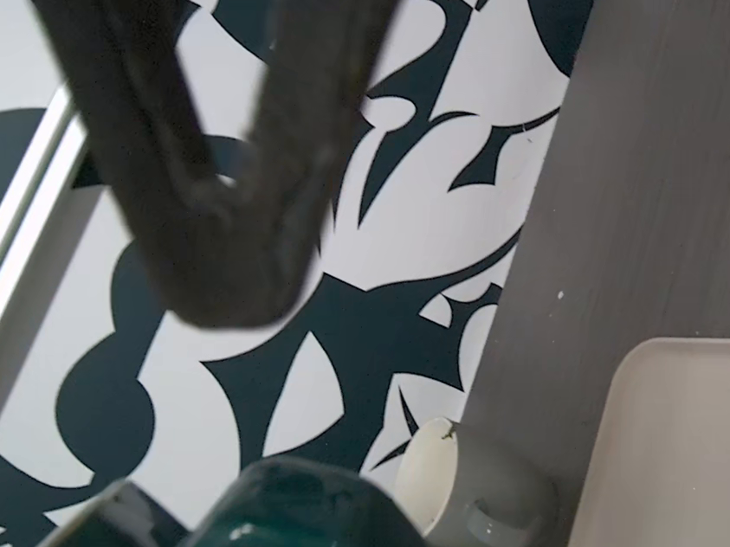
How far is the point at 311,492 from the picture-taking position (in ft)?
0.239

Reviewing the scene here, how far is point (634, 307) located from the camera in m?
0.409

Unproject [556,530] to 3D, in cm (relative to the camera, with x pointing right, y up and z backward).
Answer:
(14.0, -17.4, -39.3)

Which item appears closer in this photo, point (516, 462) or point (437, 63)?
point (516, 462)

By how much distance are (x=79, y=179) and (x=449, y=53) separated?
0.385m

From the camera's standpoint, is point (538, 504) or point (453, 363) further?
point (453, 363)

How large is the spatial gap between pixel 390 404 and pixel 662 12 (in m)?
0.452

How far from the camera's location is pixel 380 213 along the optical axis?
623 millimetres

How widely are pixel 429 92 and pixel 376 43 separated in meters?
0.617

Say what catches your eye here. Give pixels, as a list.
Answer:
- handle [304, 537]

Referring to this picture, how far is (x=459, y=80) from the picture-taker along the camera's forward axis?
0.660 metres

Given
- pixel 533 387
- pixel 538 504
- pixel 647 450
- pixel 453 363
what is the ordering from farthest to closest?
1. pixel 453 363
2. pixel 533 387
3. pixel 538 504
4. pixel 647 450

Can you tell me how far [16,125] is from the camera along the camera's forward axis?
0.531m

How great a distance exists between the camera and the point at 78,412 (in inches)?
20.95

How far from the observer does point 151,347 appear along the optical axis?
0.552 m

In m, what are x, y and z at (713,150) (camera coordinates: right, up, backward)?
(0.259, 0.086, -0.395)

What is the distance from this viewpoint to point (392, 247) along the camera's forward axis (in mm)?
624

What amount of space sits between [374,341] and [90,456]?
0.263m
